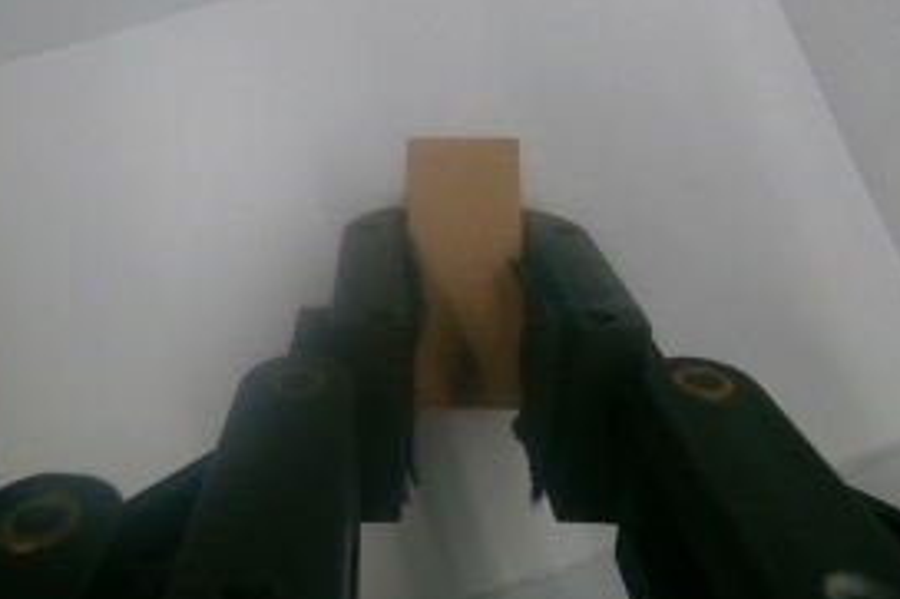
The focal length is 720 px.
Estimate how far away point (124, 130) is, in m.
0.120
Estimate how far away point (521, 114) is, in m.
0.120
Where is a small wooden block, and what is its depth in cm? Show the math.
Location: (461, 170)
Endpoints: (464, 140), (464, 405)
Apparent size = 405 - 140 = 265 px
Physical size ≈ 3.4 cm
Distance from the camera = focal length × physical size / apparent size = 720 × 3.4 / 265 = 9.2 cm
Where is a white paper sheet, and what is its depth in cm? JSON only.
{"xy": [160, 160], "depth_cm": 11.9}
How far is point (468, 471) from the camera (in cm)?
10.9
